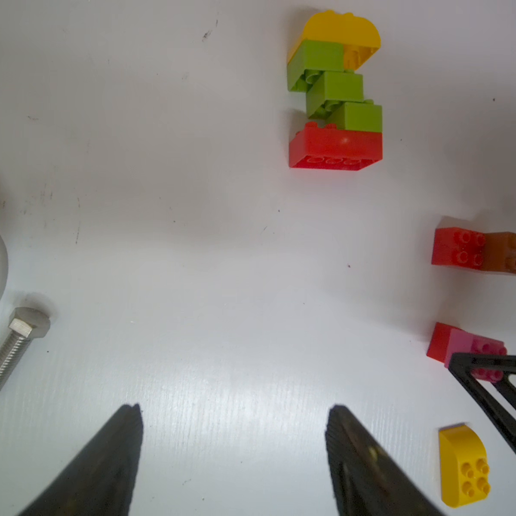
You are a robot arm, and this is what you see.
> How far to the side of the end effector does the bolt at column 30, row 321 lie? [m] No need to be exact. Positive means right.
-0.13
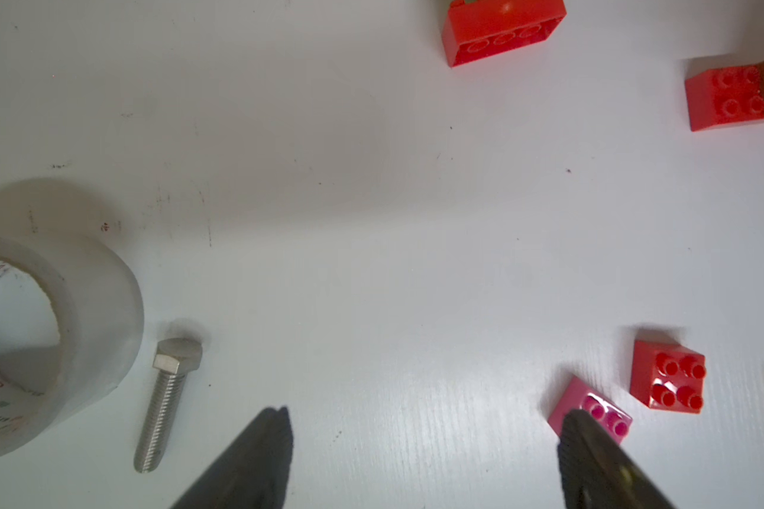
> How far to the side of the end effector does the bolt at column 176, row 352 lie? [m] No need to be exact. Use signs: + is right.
-0.13
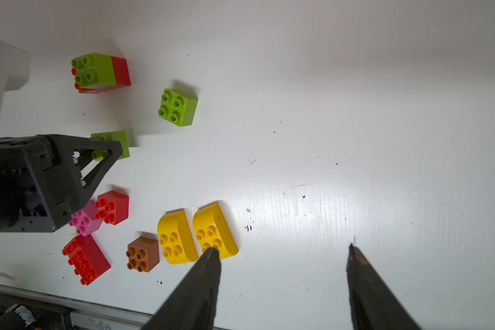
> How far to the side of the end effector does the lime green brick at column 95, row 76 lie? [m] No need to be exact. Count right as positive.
-0.21
